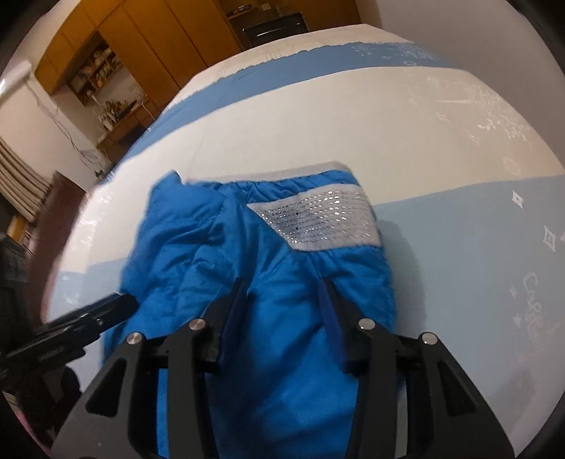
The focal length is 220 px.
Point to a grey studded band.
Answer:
(318, 219)

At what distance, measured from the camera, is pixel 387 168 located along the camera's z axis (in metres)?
0.183

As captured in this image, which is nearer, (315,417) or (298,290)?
(315,417)

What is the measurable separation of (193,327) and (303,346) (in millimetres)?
51

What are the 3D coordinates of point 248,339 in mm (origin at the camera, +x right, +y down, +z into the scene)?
(-17, 51, 96)

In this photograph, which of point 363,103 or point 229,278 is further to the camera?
point 363,103

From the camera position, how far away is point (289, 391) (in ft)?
0.266

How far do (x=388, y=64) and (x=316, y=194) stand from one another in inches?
15.39

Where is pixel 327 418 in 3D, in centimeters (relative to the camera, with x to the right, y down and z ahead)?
(1.9, 8.0, 6.8)

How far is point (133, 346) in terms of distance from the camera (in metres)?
0.059

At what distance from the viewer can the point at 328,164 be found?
0.207 metres

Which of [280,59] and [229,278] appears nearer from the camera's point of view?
[229,278]

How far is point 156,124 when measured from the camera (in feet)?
1.755

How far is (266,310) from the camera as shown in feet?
0.341

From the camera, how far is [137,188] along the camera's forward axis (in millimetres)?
350

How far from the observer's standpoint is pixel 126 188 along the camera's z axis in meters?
0.380

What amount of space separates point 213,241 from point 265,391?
0.095 meters

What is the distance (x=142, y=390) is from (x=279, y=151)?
24.9cm
